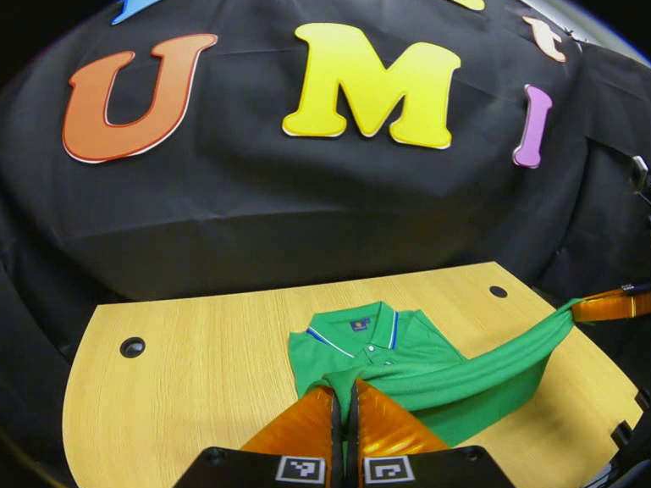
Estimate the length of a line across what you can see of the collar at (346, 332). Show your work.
Physical size ≈ 15.1 cm
Opposite edges: (315, 339), (396, 323)
Size in the image = sqrt((396 - 315)^2 + (339 - 323)^2) = 83 px
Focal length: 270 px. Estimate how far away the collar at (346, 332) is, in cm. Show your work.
Distance from the camera = focal length * physical size / size in the image = 270 * 15.1 / 83 = 49.1 cm
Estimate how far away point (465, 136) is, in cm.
48.8
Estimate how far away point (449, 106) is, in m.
0.43
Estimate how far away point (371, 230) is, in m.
0.56
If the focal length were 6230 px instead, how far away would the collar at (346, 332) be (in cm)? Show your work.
Distance from the camera = focal length * physical size / size in the image = 6230 * 15.1 / 83 = 1133.4 cm
